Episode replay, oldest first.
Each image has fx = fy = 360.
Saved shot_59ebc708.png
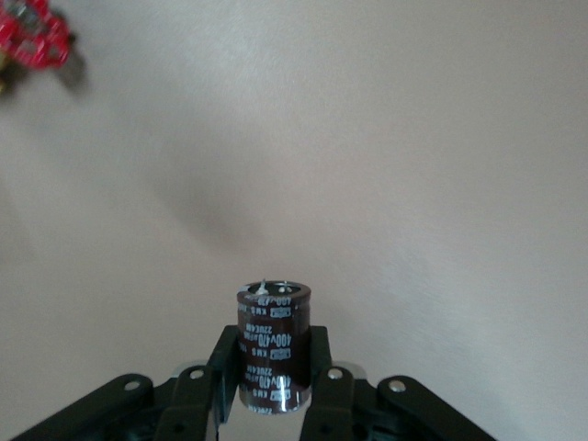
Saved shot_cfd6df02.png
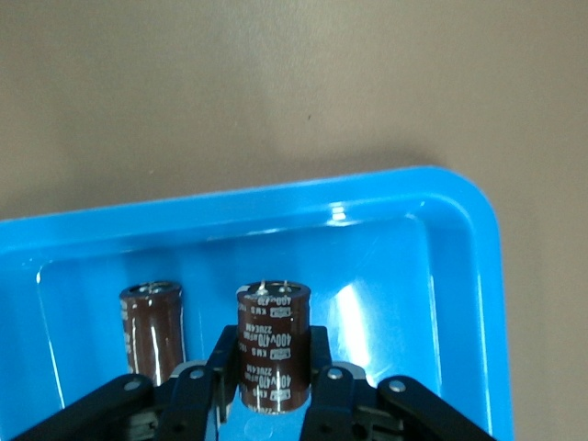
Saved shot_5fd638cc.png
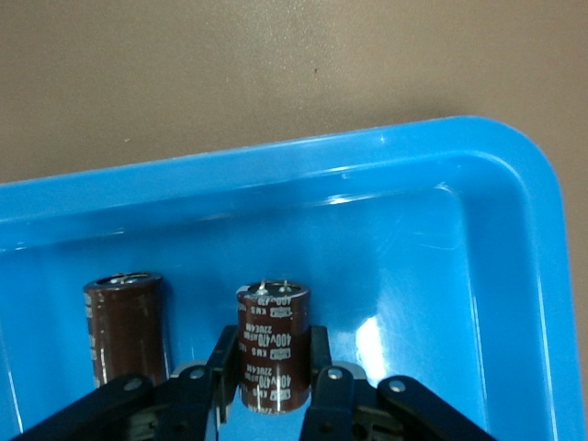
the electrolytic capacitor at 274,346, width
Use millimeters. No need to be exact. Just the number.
27

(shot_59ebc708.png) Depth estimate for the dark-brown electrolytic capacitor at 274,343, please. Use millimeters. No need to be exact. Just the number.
132

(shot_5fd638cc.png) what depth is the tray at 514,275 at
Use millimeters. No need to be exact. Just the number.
143

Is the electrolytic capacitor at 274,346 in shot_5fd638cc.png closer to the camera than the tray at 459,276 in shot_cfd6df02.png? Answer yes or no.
Yes.

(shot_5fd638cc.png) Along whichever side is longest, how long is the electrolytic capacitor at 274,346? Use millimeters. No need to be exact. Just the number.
50

